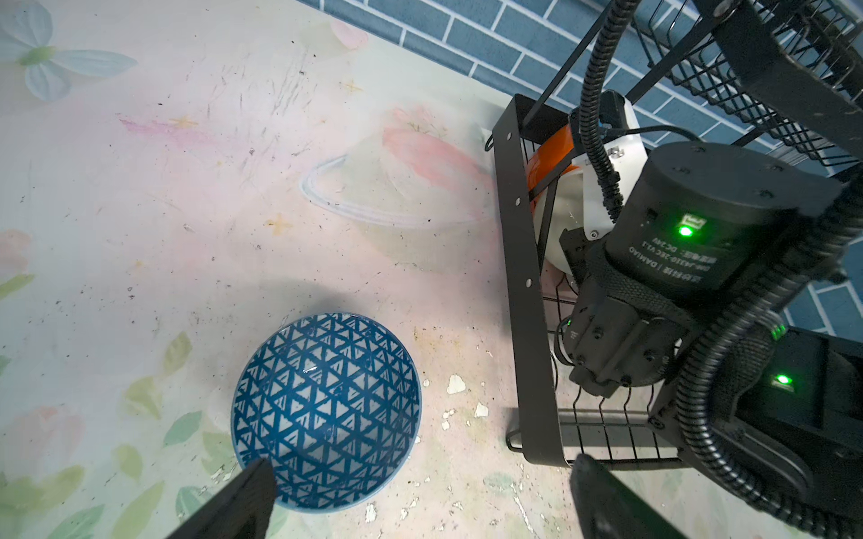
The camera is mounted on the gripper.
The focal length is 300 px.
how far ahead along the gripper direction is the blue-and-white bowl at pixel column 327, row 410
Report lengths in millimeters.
~109 mm

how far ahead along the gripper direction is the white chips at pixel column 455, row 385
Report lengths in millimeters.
~168 mm

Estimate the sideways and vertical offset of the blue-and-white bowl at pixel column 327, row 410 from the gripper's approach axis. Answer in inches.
left: 2.9 in; down: 3.9 in

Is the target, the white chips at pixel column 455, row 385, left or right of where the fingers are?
right

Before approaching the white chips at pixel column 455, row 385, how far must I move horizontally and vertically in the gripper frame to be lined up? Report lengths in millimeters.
right: 34 mm; down: 131 mm

